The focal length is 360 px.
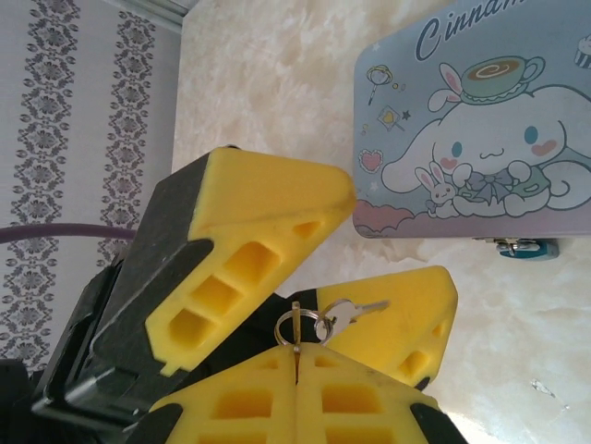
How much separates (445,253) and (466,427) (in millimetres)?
120

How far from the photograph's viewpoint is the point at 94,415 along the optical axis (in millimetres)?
98

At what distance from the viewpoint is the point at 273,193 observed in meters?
0.086

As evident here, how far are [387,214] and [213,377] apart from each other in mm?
169

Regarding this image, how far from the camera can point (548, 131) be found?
15.9 cm

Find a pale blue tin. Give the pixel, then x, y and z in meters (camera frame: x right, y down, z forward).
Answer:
[480, 121], at (0.093, -0.053, 0.182)

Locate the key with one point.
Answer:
(295, 326)

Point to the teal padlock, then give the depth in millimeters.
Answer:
(525,248), 199 millimeters

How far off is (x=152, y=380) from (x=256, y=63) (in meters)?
0.477

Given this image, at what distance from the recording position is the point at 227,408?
0.236 ft

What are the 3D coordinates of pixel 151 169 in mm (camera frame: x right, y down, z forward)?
(-289, -113, 727)

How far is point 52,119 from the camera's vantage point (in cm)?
61.9

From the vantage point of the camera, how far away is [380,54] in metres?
0.233

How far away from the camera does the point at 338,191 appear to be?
8.8 centimetres

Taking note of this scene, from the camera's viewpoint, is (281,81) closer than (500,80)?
No

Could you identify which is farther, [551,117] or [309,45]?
[309,45]

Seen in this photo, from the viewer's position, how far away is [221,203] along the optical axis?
0.082 m

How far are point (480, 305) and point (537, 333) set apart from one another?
36 millimetres

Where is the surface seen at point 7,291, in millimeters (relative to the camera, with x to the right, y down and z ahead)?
(-464, 106, 579)

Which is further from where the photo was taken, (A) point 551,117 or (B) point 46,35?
(B) point 46,35
